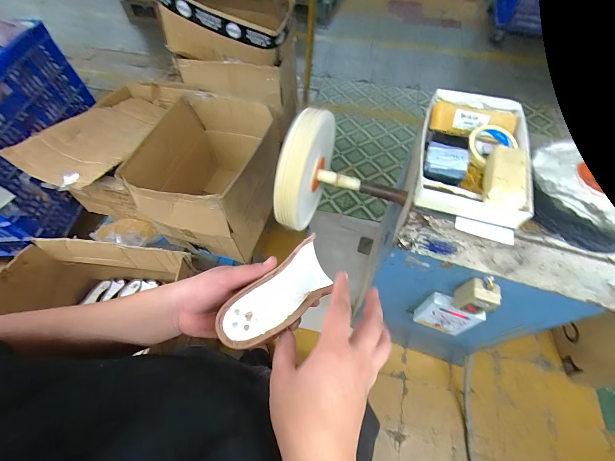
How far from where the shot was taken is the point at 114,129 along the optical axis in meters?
1.254

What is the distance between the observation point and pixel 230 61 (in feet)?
4.197

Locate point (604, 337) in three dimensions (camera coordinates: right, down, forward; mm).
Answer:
(1173, 422, 1114)

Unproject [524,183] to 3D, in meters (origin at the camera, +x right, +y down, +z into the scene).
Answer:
(0.361, -0.077, 0.469)

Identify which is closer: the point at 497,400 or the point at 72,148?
the point at 72,148

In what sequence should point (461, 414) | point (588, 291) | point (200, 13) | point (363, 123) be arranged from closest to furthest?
point (588, 291) → point (200, 13) → point (461, 414) → point (363, 123)

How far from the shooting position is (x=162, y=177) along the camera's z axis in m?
1.065

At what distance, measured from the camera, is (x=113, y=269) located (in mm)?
1187

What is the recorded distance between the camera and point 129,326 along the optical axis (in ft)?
1.132

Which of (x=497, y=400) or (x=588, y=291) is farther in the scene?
(x=497, y=400)

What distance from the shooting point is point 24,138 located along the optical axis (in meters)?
1.169

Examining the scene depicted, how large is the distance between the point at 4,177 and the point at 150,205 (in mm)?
691

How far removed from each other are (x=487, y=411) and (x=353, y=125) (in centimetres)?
187.2

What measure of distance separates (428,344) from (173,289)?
1167mm

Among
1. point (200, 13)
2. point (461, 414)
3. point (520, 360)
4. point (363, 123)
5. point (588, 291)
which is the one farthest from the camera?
point (363, 123)

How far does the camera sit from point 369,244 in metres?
1.595

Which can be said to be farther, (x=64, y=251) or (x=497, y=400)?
(x=497, y=400)

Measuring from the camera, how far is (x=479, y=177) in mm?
541

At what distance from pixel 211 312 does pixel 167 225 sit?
797mm

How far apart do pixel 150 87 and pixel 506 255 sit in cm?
155.3

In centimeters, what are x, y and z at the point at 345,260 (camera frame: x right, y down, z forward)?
(22.9, 18.0, 171.3)

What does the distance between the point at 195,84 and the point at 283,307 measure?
146.0 centimetres

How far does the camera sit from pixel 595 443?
110.5cm
